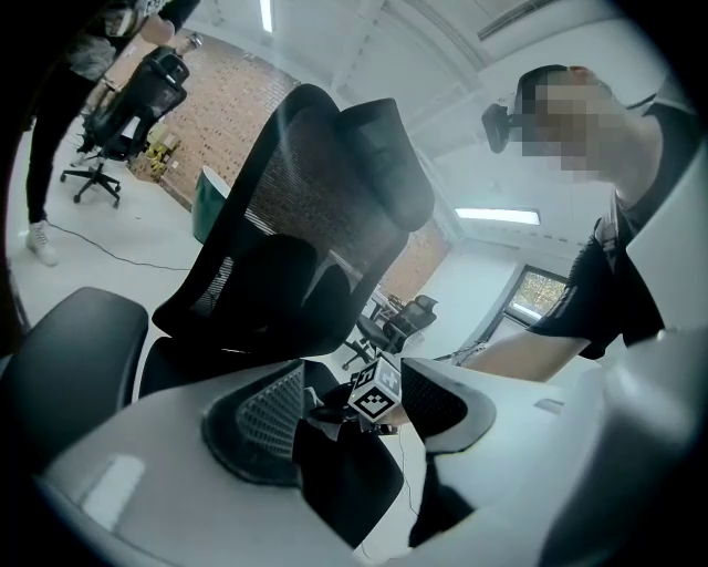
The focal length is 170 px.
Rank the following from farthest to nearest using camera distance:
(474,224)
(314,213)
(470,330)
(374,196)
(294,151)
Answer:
(474,224)
(470,330)
(374,196)
(314,213)
(294,151)

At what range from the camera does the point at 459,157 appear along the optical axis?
1.657 meters

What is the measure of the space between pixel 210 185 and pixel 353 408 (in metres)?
1.994

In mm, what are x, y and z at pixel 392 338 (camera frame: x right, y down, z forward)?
(383, 585, 1653)

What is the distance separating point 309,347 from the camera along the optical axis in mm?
466

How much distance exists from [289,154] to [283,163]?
0.019m

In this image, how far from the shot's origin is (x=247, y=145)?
1.618 m

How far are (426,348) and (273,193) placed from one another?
2.753 m

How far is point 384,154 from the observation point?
32.7 centimetres

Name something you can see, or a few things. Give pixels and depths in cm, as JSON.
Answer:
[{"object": "backrest", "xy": [310, 222], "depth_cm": 31.8}]

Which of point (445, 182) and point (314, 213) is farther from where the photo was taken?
point (445, 182)

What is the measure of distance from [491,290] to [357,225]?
264.7cm

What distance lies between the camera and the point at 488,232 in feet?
8.080

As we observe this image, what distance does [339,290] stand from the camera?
1.447 feet

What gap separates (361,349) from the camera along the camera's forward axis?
1.906 m

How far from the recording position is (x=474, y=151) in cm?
140.5

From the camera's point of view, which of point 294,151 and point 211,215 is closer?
point 294,151

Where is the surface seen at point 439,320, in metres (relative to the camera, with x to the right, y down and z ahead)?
(1.369, 0.630, 2.501)
